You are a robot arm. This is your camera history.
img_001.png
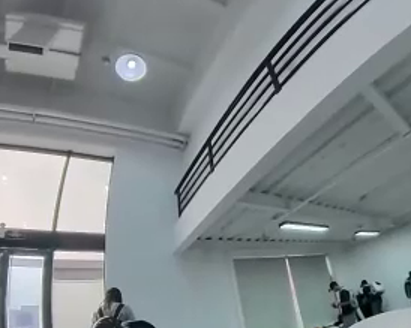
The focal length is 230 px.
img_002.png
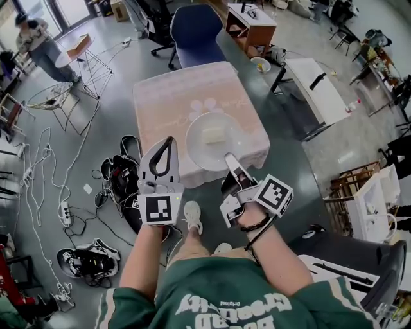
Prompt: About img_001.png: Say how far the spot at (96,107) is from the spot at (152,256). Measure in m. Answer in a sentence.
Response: Between the spot at (96,107) and the spot at (152,256), the distance is 2.98 meters.

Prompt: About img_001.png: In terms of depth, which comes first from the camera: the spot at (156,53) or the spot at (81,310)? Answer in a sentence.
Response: Out of the spot at (156,53) and the spot at (81,310), closest to the camera is the spot at (81,310).

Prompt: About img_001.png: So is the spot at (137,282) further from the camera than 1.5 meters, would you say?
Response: yes

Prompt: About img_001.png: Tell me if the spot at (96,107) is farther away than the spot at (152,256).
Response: yes

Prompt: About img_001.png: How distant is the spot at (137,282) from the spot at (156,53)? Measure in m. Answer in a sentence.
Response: The distance separating the spot at (156,53) and the spot at (137,282) is roughly 3.94 meters.

